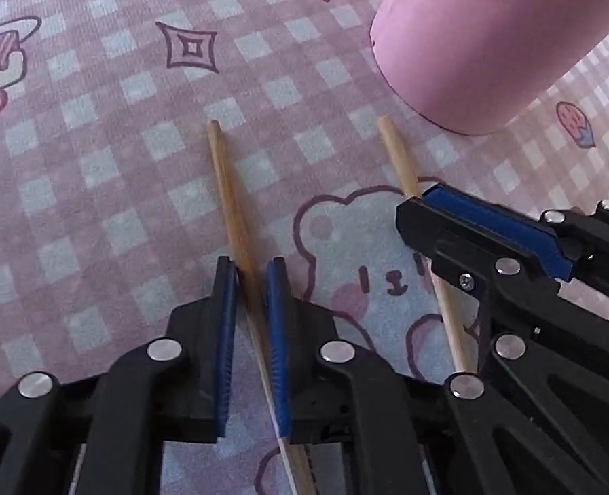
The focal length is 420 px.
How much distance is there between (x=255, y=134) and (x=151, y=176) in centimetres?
3.9

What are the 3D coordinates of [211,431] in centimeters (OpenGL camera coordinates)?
(-1.6, -3.6, -7.4)

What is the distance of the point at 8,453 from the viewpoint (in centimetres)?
4.9

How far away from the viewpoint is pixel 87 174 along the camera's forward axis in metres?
0.123

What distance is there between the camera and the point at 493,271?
0.103 meters

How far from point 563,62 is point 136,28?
162 mm

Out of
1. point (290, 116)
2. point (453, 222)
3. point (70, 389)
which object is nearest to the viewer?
point (70, 389)

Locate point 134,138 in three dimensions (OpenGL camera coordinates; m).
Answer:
(-0.057, 0.036, -0.130)

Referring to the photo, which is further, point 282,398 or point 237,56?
point 237,56

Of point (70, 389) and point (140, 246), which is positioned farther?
point (140, 246)

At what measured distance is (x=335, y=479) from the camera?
0.398 feet

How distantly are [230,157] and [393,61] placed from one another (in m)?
0.076

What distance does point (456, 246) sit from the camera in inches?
4.73

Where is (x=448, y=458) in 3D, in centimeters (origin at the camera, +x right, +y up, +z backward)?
(2.8, -4.1, -6.9)

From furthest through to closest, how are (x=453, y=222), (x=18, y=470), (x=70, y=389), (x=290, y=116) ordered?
(x=290, y=116), (x=453, y=222), (x=70, y=389), (x=18, y=470)

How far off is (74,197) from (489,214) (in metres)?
0.134

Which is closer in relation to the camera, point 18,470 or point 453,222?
point 18,470

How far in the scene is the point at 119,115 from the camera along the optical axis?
130 mm

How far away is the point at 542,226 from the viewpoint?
0.381 ft

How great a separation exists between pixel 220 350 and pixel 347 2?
0.518ft

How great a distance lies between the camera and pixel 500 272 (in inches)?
3.99

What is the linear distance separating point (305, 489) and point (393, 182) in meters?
0.109

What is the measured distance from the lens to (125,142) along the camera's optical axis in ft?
0.423
